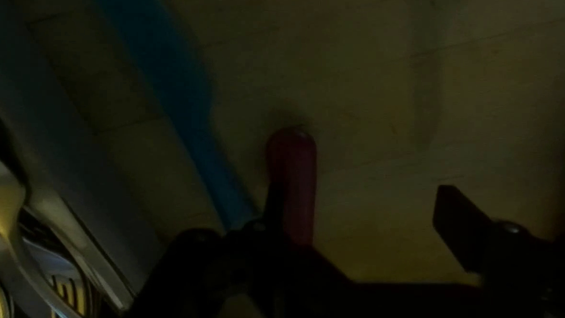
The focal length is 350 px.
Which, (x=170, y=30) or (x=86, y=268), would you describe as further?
(x=86, y=268)

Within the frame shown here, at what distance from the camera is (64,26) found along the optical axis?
0.437ft

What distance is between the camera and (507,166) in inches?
6.62

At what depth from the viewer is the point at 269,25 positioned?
0.133m

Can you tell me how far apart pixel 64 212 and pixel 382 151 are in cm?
13.9

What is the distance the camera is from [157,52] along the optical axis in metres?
0.138

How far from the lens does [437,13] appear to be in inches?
5.15

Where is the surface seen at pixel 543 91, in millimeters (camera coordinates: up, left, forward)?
(29, -111, 147)

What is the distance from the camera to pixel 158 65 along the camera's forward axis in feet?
0.463

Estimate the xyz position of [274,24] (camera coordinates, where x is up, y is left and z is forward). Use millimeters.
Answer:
(50, 3, 133)

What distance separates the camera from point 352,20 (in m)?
0.132

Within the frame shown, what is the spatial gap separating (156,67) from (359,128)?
0.290ft

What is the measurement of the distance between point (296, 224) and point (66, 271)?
109mm

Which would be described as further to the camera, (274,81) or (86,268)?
(86,268)

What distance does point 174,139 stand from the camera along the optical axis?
159mm

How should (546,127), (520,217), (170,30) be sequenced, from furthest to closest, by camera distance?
(520,217)
(546,127)
(170,30)

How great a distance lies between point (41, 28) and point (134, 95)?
0.125ft

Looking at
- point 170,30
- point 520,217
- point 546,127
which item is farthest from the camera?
point 520,217

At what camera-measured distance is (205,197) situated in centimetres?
17.7

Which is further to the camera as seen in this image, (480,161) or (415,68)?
(480,161)

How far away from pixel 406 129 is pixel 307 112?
46 mm

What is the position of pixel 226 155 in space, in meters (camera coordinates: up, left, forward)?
(0.002, 0.026, 0.164)

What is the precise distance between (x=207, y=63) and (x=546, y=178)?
0.171 m
